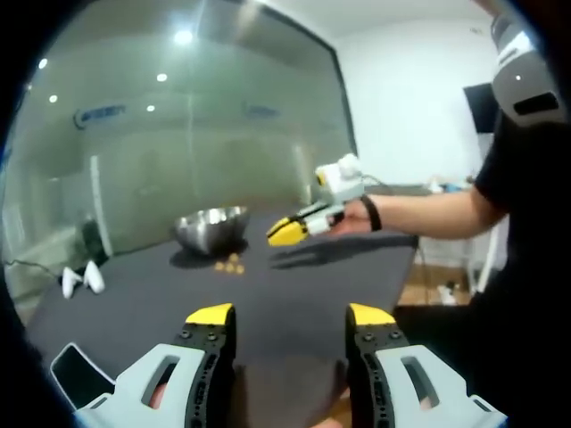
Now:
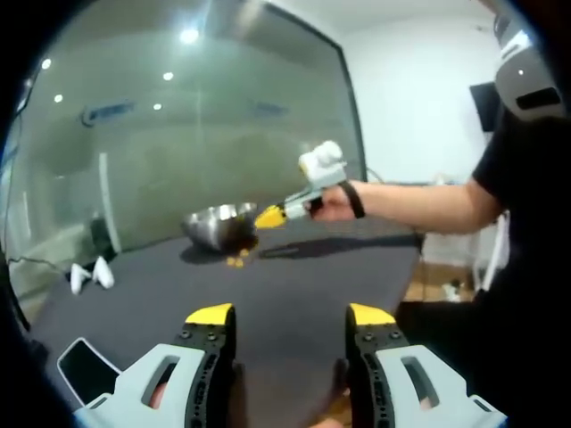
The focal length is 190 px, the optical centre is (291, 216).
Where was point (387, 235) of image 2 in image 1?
[382, 238]
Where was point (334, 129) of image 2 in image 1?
[327, 132]
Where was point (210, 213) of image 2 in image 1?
[199, 217]
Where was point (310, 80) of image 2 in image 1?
[304, 83]
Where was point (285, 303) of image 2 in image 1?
[277, 309]
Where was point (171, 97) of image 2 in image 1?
[165, 99]
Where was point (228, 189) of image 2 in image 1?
[220, 194]
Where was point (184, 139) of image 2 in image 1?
[176, 142]
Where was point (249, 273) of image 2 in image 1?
[243, 276]
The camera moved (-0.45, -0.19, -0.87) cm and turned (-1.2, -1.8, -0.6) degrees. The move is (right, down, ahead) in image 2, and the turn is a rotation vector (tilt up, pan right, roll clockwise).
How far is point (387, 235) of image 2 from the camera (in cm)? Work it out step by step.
In image 1: (382, 238)
Lens distortion: too large to triangulate
Estimated depth ≈ 38.5 cm
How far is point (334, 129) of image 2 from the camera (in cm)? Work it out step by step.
In image 1: (327, 132)
Lens distortion: too large to triangulate
Estimated depth ≈ 127.2 cm
